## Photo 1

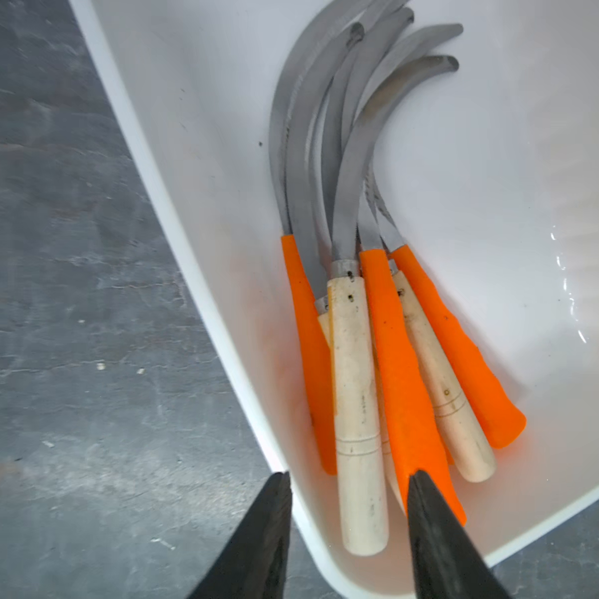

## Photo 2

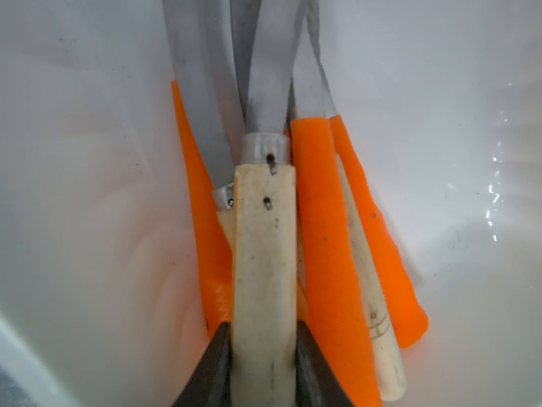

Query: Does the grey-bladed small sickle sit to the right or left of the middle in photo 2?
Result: left
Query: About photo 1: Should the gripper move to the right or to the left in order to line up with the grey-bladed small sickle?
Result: right
